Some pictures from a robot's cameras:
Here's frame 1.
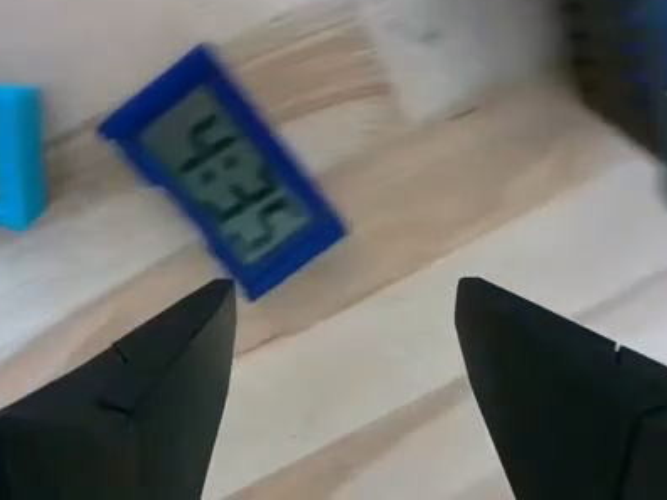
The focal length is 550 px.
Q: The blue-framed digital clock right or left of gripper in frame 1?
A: left
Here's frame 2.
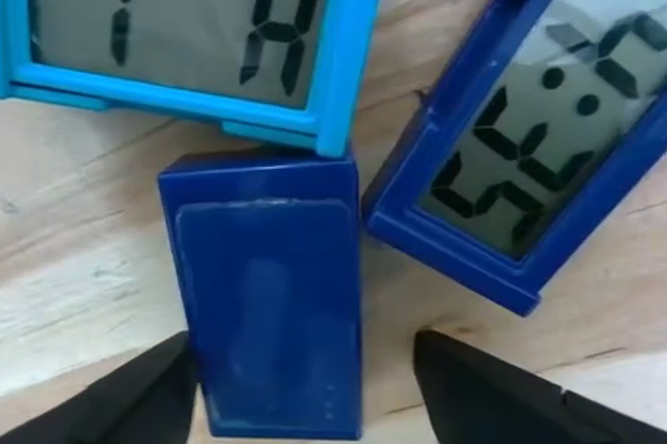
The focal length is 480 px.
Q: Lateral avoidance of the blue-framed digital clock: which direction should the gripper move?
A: left
